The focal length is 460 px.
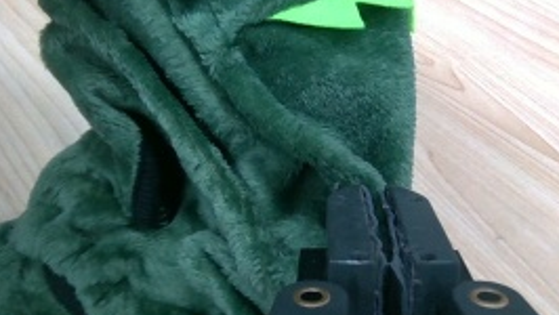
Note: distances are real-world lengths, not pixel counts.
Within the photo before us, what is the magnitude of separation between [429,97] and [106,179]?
175 mm

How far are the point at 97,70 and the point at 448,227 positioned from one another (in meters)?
0.16

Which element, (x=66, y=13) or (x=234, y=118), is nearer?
(x=234, y=118)

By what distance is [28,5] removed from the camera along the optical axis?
1.064ft

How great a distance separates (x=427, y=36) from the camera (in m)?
0.29

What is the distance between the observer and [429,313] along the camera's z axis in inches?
2.84

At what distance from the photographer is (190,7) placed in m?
0.13

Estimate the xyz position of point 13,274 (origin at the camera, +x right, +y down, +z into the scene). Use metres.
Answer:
(-0.103, 0.046, 0.189)

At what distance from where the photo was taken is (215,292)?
0.14 metres

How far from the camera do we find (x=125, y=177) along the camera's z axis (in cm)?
17.5

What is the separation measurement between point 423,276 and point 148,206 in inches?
4.94

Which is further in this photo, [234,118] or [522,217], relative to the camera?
[522,217]

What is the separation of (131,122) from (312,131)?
7.5 centimetres

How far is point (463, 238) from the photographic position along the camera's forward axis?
0.21m

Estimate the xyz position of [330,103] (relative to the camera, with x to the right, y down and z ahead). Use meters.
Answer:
(0.012, -0.012, 0.108)

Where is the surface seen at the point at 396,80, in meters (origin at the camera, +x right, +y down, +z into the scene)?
(0.027, -0.018, 0.106)

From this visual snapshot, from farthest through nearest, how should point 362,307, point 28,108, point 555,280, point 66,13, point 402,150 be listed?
point 28,108 → point 555,280 → point 66,13 → point 402,150 → point 362,307

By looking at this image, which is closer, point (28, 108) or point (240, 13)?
point (240, 13)

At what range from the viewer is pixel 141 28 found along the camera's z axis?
0.427 ft

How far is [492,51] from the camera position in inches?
10.91

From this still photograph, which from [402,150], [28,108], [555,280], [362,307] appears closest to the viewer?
[362,307]

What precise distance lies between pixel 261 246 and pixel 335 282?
4.0 cm
